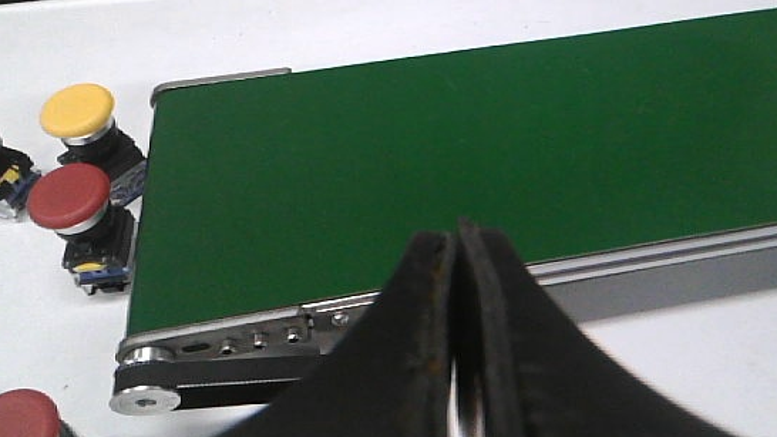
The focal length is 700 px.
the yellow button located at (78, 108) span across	4 cm
